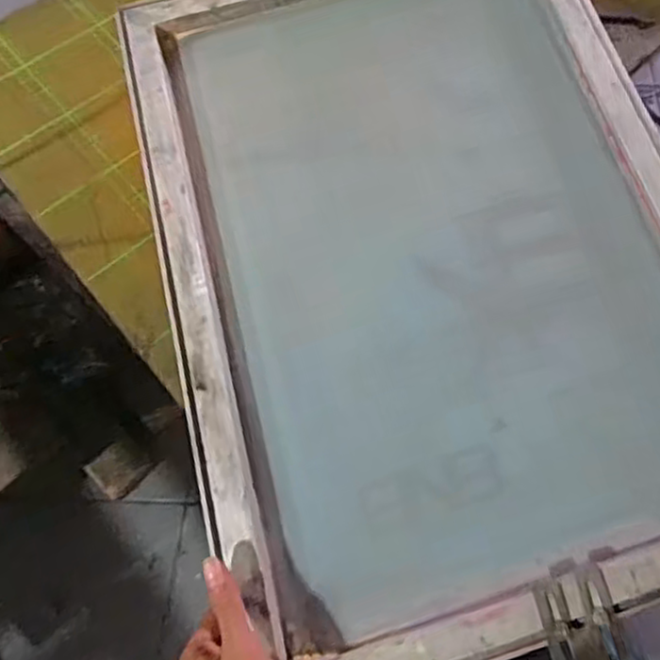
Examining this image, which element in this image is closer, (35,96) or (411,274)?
(411,274)

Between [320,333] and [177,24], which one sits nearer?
[320,333]

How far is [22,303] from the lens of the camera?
167.2 cm

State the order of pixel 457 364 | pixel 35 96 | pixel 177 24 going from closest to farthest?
pixel 457 364, pixel 177 24, pixel 35 96

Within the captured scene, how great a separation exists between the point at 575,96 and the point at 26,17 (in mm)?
710

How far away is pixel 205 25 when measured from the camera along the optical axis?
69.2 cm

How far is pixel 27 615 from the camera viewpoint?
151.9 centimetres

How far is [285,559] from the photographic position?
1.833 ft

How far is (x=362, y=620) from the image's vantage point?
534 mm

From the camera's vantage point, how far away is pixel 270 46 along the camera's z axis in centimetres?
68.8

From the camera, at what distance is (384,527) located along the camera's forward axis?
1.839 feet

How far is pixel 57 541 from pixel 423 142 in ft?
4.187

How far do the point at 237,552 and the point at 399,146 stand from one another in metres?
0.387

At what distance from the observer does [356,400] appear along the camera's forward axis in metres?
0.593

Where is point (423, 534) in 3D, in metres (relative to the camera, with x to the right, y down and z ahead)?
(0.078, 0.160, 0.555)

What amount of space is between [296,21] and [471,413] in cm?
44.7

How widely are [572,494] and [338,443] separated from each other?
19.6 cm

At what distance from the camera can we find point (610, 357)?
569 millimetres

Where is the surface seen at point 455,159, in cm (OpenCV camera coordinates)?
(12.4, -16.6, 62.4)

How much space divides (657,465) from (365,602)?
0.257 m

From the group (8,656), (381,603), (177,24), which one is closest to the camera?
(381,603)

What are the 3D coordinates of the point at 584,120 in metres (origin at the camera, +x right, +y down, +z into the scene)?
(0.248, -0.204, 0.605)

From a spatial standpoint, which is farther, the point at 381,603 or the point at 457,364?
the point at 457,364
